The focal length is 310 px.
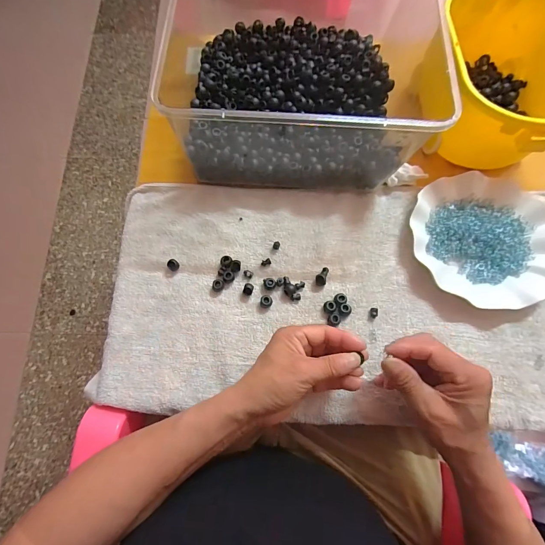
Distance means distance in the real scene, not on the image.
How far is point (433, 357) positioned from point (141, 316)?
0.320 m

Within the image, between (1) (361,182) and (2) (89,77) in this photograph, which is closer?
(1) (361,182)

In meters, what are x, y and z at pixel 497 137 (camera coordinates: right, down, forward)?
(0.261, -0.156, 0.422)

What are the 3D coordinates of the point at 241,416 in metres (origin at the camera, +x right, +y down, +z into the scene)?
(-0.031, 0.138, 0.285)

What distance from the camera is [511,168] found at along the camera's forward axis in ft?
1.712

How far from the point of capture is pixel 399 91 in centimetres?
56.5

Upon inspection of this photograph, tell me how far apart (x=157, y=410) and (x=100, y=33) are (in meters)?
1.578

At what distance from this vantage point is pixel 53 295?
33.98 inches

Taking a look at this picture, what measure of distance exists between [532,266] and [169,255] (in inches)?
18.10

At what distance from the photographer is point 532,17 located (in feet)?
1.635

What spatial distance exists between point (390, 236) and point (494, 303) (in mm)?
144

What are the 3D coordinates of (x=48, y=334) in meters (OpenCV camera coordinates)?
(-0.647, 0.181, 0.821)

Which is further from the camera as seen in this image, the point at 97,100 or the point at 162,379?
the point at 97,100

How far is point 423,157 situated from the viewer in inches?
20.00

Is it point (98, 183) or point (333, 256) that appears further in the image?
point (98, 183)

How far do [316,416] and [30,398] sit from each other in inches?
32.03

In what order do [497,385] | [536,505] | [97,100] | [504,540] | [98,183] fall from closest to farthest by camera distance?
[504,540], [497,385], [536,505], [98,183], [97,100]

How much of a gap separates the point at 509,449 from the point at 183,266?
2.881 feet

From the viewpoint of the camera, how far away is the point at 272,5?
61.61 inches

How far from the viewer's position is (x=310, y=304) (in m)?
0.400

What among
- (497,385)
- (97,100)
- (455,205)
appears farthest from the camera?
(97,100)

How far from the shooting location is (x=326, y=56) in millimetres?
497

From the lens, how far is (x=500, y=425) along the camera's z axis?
37.5cm
